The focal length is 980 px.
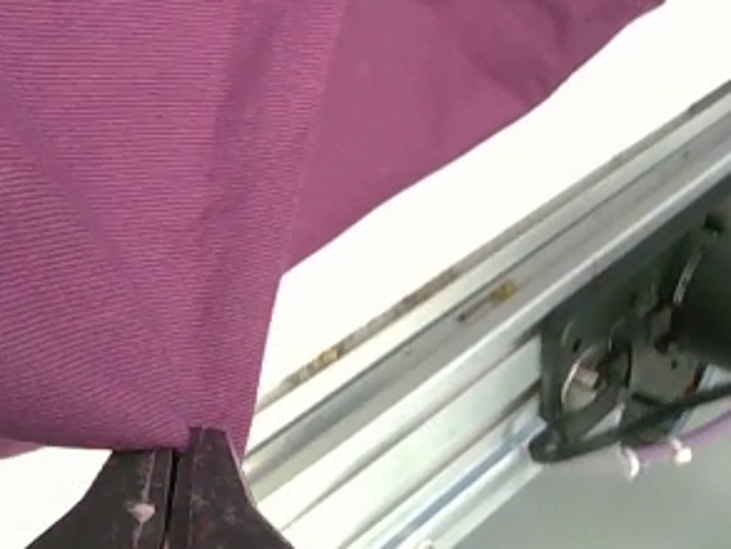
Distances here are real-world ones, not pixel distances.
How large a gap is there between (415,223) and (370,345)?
0.139ft

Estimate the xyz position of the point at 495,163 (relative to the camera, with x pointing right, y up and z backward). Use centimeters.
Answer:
(4.3, 3.7, -34.4)

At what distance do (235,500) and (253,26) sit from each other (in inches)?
4.94

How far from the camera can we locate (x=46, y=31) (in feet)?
0.561

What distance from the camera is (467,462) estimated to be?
15.54 inches

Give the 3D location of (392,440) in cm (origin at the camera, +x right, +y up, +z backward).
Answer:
(0.9, -5.8, -34.6)

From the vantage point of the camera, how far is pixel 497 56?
301mm

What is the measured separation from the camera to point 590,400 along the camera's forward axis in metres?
0.436

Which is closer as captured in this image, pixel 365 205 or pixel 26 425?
pixel 26 425

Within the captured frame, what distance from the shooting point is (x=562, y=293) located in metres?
0.405

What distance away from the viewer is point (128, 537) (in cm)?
9.2

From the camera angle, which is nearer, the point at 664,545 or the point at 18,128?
the point at 18,128

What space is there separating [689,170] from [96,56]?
0.342m

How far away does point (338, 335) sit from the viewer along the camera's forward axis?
1.012 feet

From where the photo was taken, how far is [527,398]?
41.8cm

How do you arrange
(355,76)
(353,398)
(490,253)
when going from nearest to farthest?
(355,76) < (353,398) < (490,253)

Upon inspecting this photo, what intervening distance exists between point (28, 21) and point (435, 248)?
7.34 inches

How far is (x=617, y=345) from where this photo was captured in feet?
1.441

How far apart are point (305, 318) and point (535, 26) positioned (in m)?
0.107

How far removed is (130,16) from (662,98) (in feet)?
0.975

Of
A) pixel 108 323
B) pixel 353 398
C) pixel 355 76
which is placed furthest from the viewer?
pixel 353 398

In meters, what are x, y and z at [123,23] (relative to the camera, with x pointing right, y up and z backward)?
(-0.045, 0.047, -0.181)

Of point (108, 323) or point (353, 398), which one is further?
point (353, 398)
